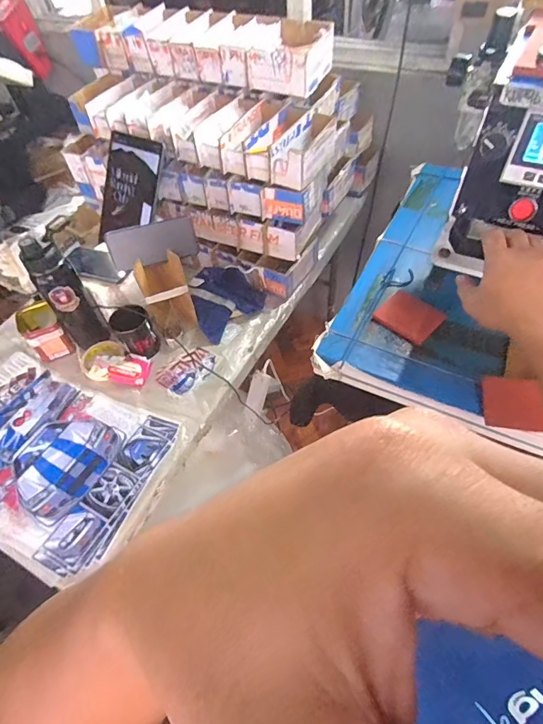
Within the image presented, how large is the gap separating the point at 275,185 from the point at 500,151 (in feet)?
1.633

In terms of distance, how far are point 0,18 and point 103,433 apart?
5.526ft

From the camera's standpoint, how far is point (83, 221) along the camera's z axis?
44.16 inches

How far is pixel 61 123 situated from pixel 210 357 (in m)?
1.442

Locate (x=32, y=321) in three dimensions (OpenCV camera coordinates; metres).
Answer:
(-0.572, -0.095, 0.996)

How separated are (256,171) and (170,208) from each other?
0.276m

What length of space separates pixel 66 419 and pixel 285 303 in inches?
22.20

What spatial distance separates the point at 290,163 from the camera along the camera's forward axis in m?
0.836

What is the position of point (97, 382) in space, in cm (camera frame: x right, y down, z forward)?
(-39.3, 4.7, 93.2)

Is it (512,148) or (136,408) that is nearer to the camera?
(512,148)

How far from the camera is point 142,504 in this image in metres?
0.749

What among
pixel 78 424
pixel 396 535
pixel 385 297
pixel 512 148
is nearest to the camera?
pixel 396 535

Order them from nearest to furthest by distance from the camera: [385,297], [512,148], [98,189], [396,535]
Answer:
[396,535]
[512,148]
[385,297]
[98,189]

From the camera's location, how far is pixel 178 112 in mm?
969

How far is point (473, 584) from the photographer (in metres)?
0.062

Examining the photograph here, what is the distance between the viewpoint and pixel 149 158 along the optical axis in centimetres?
94.3

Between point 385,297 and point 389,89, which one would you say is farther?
point 389,89

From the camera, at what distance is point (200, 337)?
998mm

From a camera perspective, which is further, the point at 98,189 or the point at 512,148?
the point at 98,189

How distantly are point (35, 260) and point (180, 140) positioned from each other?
1.370 ft

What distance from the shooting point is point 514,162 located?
0.499 m

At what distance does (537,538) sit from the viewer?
0.062 m

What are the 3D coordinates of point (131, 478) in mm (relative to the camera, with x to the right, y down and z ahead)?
(-268, 222, 781)
